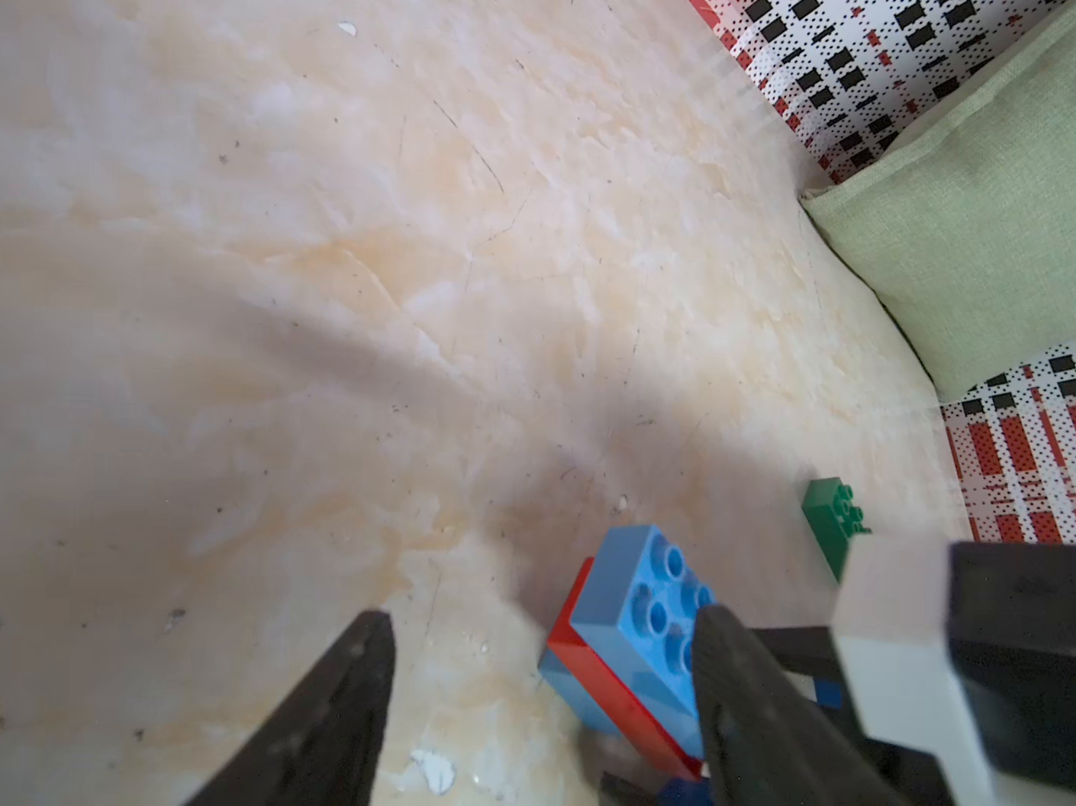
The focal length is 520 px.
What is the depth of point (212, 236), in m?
0.153
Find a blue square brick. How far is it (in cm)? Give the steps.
Pixel: (561, 680)
Edges: (541, 657), (608, 734)
Size in pixels = √((608 - 541)² + (734 - 657)²) = 102 px
Actual size ≈ 3.6 cm
Distance from the camera = focal length × actual size / size in pixels = 520 × 3.6 / 102 = 18.4 cm
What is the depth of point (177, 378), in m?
0.136
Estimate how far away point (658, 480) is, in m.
0.256
